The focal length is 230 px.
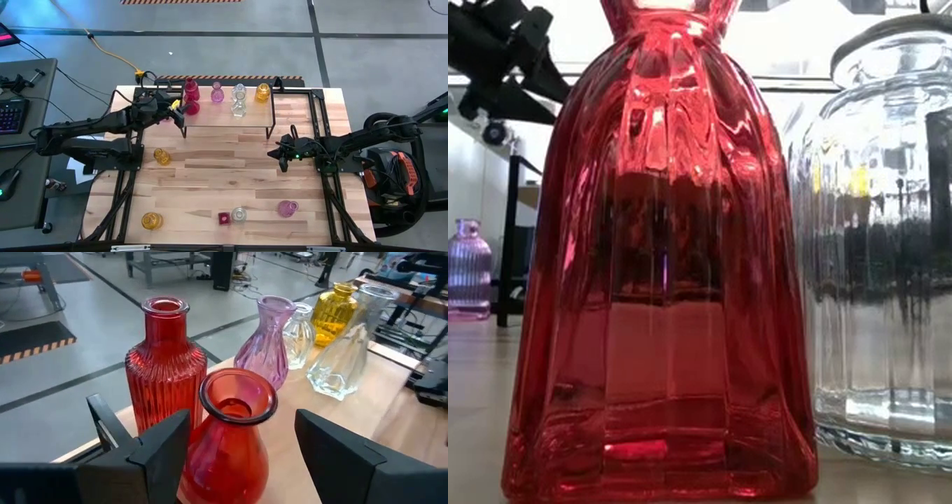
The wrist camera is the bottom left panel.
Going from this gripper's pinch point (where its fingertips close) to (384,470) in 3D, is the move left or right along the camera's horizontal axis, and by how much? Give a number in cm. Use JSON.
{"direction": "right", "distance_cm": 3.0}

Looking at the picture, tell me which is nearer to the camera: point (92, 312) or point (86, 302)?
point (92, 312)

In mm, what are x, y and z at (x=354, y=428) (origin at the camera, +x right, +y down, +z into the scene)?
(142, 53, 249)

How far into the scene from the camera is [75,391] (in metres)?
1.528

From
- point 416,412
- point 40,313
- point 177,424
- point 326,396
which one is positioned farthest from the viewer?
point 40,313

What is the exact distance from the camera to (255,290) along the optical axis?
138.80 inches

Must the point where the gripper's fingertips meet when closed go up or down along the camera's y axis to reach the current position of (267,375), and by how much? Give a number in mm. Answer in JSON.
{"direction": "up", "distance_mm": 24}

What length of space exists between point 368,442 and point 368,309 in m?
0.204

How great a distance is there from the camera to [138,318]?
7.952 feet

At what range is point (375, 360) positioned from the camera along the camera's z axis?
365 mm

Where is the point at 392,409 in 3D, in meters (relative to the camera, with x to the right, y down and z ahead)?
(0.372, 0.065, 0.501)

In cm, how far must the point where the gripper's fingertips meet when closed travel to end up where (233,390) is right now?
2.4

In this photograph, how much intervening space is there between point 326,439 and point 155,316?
0.368 feet

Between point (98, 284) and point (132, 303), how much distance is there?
754 millimetres

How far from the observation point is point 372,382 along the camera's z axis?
31.8cm

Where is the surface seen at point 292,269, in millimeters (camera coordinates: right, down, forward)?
(1315, -2148, 4393)

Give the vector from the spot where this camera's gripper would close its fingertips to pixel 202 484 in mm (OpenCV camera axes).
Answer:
(-23, 41, 22)

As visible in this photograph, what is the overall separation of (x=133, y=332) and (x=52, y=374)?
2.585 feet

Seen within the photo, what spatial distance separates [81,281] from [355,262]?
4.803 metres

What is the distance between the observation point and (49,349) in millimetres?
1838

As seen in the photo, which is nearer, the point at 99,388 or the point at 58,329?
the point at 99,388

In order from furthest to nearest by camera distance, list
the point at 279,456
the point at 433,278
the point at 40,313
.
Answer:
the point at 40,313, the point at 433,278, the point at 279,456

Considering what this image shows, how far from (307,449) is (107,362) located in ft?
6.469

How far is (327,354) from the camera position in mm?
272

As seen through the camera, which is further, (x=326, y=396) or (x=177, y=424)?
(x=326, y=396)

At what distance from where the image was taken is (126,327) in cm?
225.3

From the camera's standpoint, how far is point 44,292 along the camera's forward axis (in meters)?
2.572
